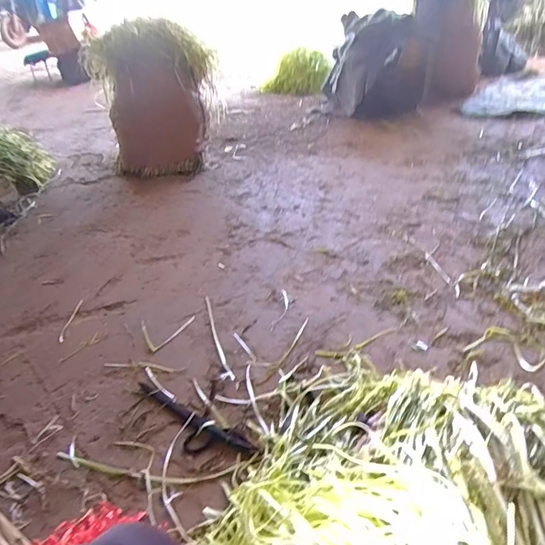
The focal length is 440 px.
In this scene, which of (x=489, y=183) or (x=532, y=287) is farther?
(x=489, y=183)

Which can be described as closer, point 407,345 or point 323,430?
point 323,430

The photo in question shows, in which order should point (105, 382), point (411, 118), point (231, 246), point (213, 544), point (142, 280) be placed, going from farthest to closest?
1. point (411, 118)
2. point (231, 246)
3. point (142, 280)
4. point (105, 382)
5. point (213, 544)

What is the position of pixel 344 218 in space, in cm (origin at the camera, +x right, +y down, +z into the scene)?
(26.8, -20.0, 163.8)

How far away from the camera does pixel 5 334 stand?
1.25 m

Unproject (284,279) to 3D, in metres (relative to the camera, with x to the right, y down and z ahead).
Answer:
(0.037, 0.021, 1.358)

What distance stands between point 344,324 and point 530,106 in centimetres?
193.8

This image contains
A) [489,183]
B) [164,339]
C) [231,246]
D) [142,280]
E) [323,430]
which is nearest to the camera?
[323,430]

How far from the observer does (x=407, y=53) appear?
241.2cm

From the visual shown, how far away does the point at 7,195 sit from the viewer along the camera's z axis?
6.317ft

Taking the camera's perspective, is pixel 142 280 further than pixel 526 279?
Yes

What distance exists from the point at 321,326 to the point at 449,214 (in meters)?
0.73

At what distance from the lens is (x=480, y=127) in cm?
219.5

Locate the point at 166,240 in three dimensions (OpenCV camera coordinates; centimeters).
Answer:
(-38.8, -11.9, 161.8)

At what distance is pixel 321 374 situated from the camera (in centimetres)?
102.8

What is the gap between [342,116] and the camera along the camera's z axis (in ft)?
8.52

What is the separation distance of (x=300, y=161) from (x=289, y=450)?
1.54 metres

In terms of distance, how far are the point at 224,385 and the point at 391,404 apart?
405mm

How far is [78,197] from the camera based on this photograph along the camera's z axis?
2.02 m

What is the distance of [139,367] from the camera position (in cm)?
111.9

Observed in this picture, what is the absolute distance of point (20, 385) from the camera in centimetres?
108.3

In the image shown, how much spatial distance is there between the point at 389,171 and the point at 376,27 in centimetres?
86.9

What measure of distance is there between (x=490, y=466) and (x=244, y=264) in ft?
3.19
